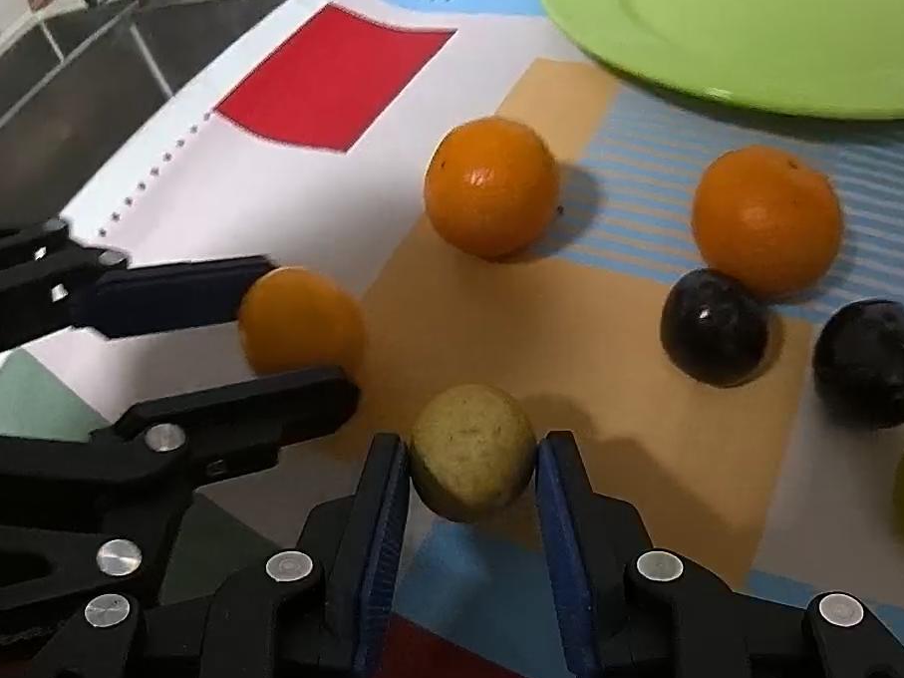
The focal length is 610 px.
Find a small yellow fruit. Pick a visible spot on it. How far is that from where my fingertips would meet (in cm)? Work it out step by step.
Where the fingertips would meet: at (477, 454), depth ≈ 12.9 cm
Small yellow fruit: at (472, 463), depth ≈ 10.7 cm
Forward = object depth − fingertip depth = 10.7 − 12.9 = -2.2 cm
Right of the fingertips ≈ -0.1 cm
Down from the fingertips ≈ -0.5 cm
Straight-line distance = √(forward² + right² + down²) = √((-2.2)² + (-0.1)² + (-0.5)²) = 2.3 cm
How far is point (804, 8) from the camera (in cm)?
22.9
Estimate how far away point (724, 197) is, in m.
0.140
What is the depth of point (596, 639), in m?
0.065
